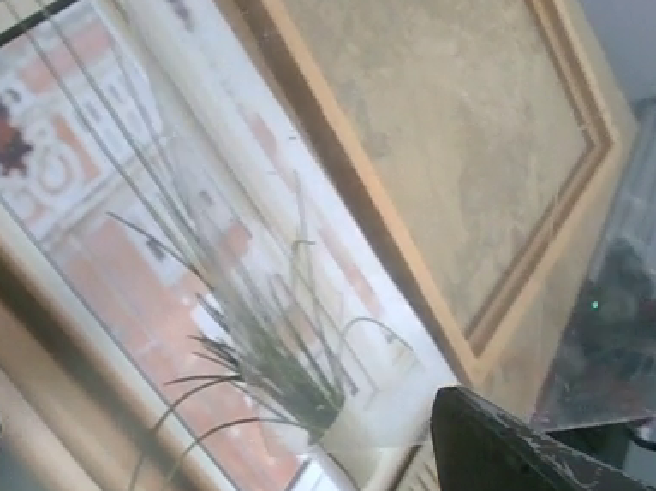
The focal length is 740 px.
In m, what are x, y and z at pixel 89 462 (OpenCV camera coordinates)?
(-0.104, 0.095, 0.307)

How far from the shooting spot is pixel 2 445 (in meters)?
0.282

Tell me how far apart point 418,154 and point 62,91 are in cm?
26.5

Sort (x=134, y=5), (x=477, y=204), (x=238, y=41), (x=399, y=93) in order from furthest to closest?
(x=477, y=204)
(x=399, y=93)
(x=238, y=41)
(x=134, y=5)

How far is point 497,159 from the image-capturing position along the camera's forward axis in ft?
1.948

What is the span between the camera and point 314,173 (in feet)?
1.448

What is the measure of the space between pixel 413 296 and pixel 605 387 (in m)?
0.231

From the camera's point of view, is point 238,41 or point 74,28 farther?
point 238,41

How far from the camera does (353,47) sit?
488 mm

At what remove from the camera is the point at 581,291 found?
0.657 m

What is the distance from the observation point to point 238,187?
1.300 ft

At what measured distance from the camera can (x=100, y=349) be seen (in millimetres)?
320

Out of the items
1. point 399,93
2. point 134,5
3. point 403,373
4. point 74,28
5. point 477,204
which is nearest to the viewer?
point 74,28

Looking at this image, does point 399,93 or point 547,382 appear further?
point 547,382

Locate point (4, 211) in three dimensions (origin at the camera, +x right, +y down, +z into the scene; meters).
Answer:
(-0.137, -0.014, 0.298)

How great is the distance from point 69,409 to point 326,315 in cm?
16.7

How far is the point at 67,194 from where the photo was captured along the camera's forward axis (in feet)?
1.052

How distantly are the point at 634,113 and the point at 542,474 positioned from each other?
2.523 ft

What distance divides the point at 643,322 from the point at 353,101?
32.2 cm

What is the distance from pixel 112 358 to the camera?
1.062ft

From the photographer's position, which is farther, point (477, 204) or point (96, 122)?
point (477, 204)

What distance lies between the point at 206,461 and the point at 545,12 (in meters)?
0.523

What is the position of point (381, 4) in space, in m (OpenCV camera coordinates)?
(0.034, -0.164, 0.515)
